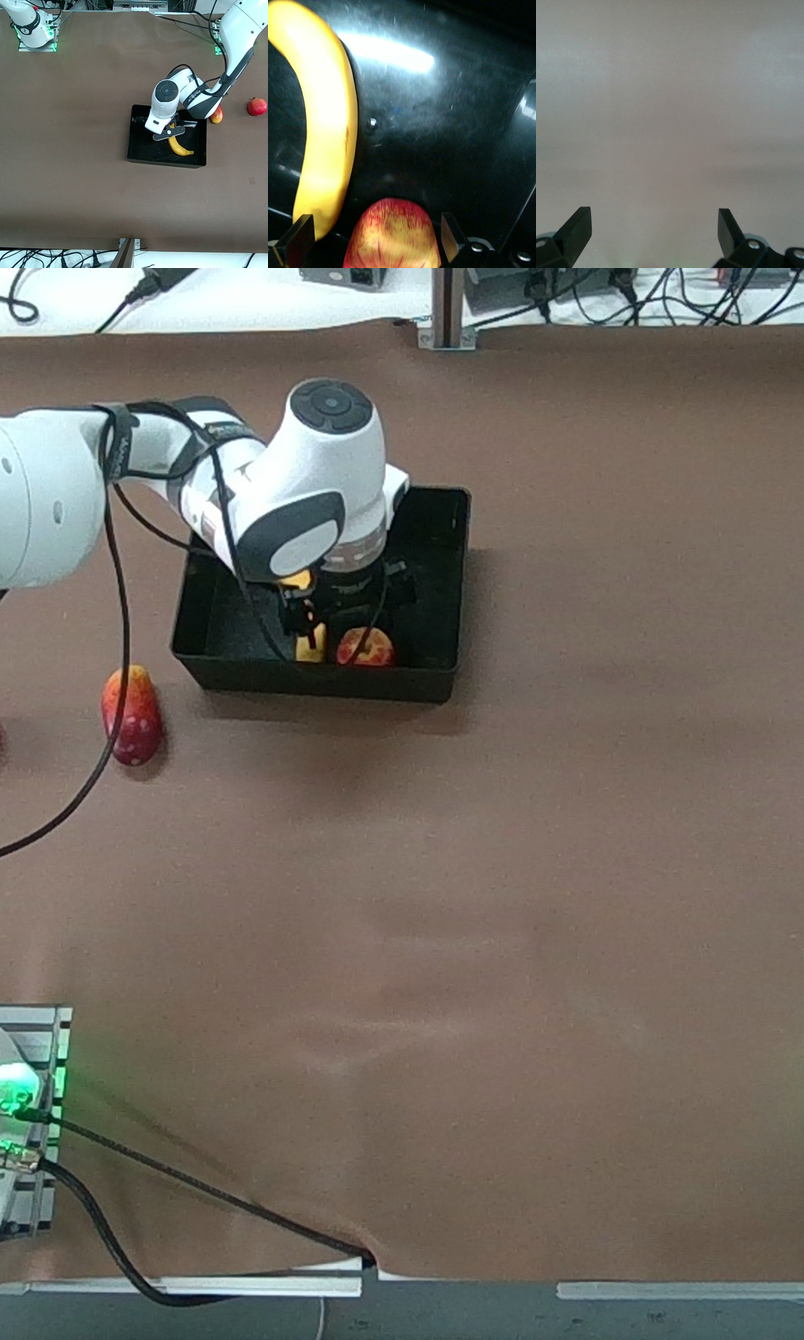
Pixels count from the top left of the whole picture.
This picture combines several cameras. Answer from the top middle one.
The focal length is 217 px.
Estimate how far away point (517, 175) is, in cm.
18.4
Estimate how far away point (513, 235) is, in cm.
19.2
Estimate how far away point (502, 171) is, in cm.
18.4
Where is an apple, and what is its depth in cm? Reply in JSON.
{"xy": [394, 234], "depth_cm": 13.7}
